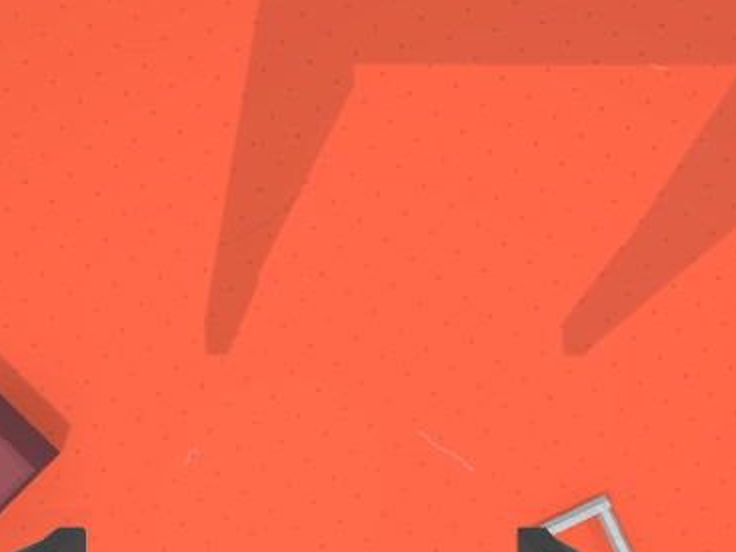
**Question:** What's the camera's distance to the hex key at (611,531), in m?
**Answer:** 0.232 m

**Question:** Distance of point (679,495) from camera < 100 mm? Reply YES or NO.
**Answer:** NO

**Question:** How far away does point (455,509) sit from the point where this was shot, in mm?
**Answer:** 235 mm

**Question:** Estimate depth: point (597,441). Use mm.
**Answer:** 235 mm

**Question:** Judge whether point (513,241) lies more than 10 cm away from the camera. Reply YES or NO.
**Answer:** YES

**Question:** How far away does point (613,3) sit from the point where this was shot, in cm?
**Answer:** 23.3 cm

